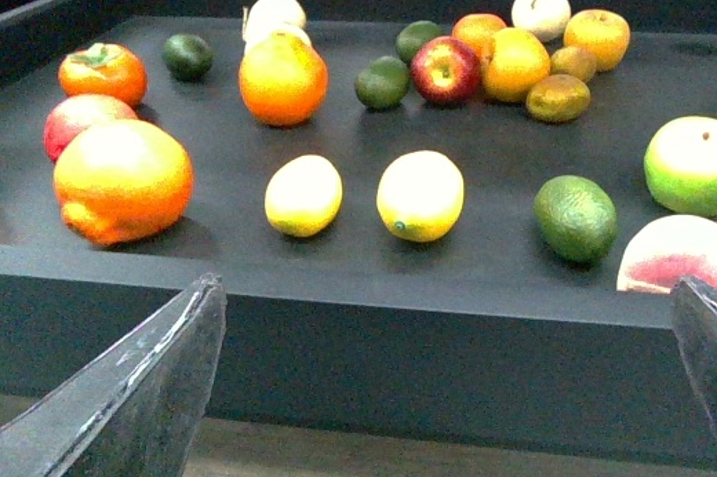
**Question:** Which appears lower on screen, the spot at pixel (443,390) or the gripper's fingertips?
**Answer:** the spot at pixel (443,390)

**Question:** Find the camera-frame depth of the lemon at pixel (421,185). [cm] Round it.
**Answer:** 41 cm

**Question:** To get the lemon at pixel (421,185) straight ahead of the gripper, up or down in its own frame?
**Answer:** down

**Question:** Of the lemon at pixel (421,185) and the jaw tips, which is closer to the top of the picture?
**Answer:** the lemon at pixel (421,185)

